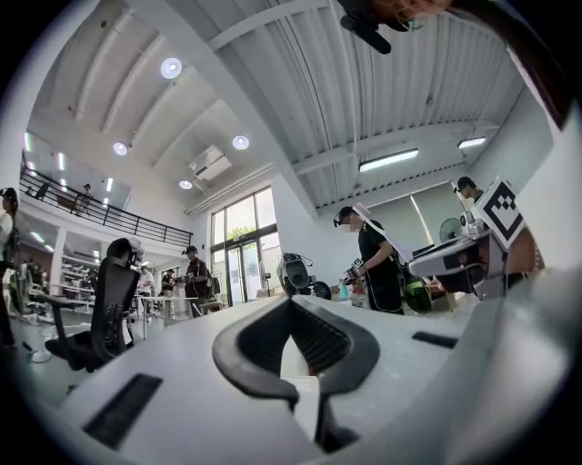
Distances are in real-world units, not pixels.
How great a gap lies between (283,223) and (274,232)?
58.4 cm

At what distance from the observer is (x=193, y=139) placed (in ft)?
12.948

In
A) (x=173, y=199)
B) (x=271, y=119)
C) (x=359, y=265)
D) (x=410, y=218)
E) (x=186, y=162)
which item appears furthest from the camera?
(x=173, y=199)

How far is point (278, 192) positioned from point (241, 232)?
7.314ft

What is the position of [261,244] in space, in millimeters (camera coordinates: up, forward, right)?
(-557, 4976, -1054)

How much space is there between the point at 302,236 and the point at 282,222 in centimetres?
85.6

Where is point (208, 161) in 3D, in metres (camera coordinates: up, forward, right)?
(2.502, 4.251, -2.953)

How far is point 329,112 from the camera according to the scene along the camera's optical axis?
144.1cm

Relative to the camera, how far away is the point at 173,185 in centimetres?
537.7

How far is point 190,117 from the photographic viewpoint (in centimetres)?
320.7

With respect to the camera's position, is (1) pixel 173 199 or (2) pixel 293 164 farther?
(1) pixel 173 199

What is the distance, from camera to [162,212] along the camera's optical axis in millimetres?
4746

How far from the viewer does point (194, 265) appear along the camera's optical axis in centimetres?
203.8

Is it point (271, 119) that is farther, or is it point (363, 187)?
point (363, 187)

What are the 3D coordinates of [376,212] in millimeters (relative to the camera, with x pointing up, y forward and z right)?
(483, 3539, 2471)

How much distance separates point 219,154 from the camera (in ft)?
14.230

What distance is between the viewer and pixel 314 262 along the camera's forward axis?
3.773 m

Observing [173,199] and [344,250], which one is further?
[173,199]

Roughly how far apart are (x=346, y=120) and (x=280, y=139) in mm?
991

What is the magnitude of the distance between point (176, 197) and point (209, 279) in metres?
5.934

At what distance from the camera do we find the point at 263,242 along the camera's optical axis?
4.970m

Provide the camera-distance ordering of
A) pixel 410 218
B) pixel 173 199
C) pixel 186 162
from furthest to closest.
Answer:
pixel 173 199, pixel 186 162, pixel 410 218

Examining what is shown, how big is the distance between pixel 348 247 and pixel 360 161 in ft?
7.218
